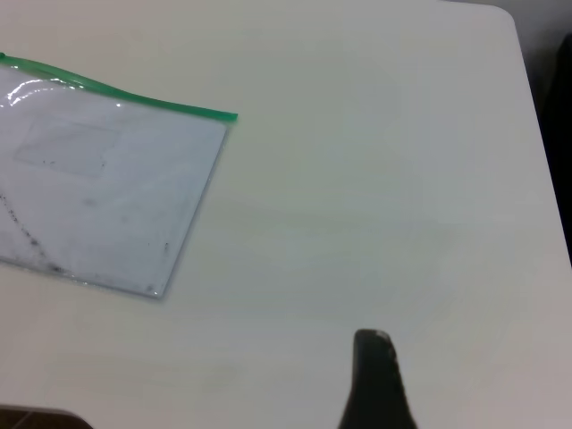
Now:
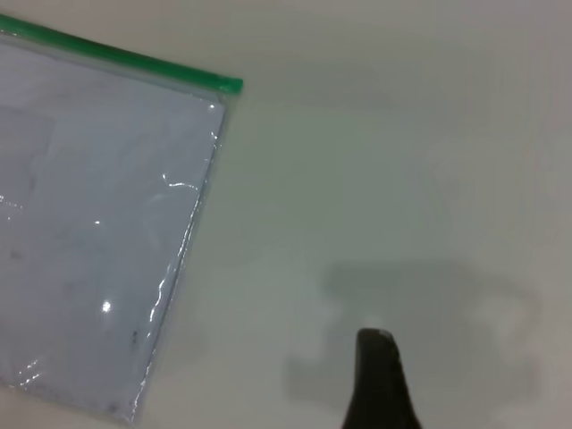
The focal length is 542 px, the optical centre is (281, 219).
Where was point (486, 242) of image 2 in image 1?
[389, 195]
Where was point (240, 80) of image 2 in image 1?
[236, 114]
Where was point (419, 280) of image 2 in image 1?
[350, 215]
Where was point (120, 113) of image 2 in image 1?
[161, 129]
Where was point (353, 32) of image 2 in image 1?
[301, 94]
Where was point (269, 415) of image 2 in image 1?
[256, 291]
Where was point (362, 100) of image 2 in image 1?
[309, 125]
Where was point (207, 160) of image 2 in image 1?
[215, 153]
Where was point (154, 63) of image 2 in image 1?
[183, 106]
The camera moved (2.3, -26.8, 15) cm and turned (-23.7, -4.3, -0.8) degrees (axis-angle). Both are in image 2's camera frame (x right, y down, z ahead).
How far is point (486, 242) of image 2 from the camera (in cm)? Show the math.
In image 1: (389, 195)
Lens distortion: small
Without the rotation = (389, 195) rotated by (23.7, 4.3, 0.8) degrees = (450, -49)
Parallax in y = -49 - 242 = -291 px
Pixels from centre = -49 - 219 = -268 px
Depth = (focal length * move down - pixels from centre * move ahead) / parallax = (542 * (-26.8) - (-268) * 15) / (-291) = (-14525.6 - (-4020)) / (-291) = -10505.6 / (-291) = 36.1 cm
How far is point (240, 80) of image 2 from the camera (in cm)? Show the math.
In image 1: (236, 114)
Lens distortion: small
Without the rotation = (236, 114) rotated by (23.7, 4.3, 0.8) degrees = (276, -155)
Parallax in y = -155 - 80 = -235 px
Pixels from centre = -155 - 219 = -374 px
Depth = (focal length * move down - pixels from centre * move ahead) / parallax = (542 * (-26.8) - (-374) * 15) / (-235) = (-14525.6 - (-5610)) / (-235) = -8915.6 / (-235) = 37.9 cm
